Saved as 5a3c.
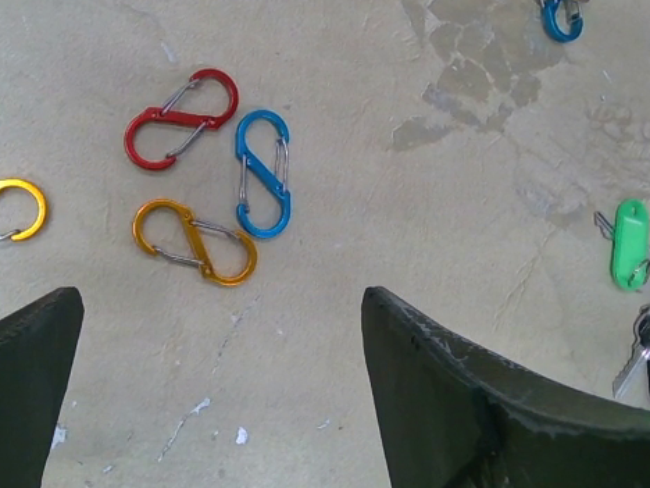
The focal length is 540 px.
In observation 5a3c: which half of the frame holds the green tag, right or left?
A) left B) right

B

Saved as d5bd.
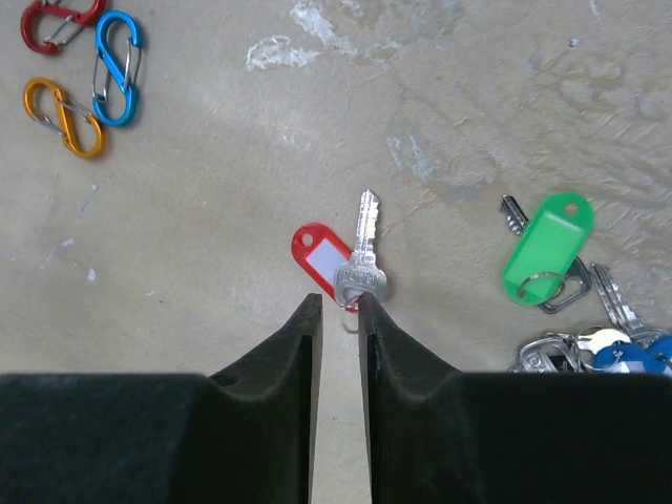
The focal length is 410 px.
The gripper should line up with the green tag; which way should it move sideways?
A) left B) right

B

